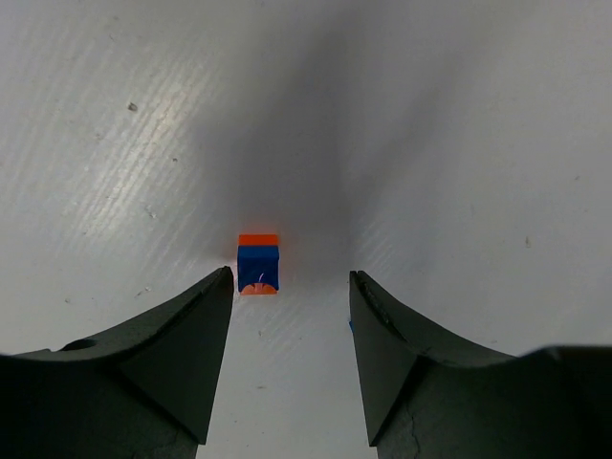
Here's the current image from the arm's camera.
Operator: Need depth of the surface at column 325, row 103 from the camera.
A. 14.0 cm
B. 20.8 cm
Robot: A. 14.0 cm
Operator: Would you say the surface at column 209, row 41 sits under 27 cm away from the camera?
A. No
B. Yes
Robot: B. Yes
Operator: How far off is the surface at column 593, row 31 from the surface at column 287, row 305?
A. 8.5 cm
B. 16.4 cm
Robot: B. 16.4 cm
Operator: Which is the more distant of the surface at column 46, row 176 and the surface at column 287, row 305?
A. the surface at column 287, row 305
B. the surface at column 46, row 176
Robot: A. the surface at column 287, row 305
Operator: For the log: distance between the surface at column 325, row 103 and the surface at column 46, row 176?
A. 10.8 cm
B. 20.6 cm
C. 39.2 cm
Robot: A. 10.8 cm
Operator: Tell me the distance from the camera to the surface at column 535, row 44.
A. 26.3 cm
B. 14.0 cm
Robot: B. 14.0 cm
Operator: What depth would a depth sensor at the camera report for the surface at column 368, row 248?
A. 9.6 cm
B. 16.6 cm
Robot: B. 16.6 cm
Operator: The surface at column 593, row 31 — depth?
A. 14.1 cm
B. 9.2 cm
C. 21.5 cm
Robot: A. 14.1 cm
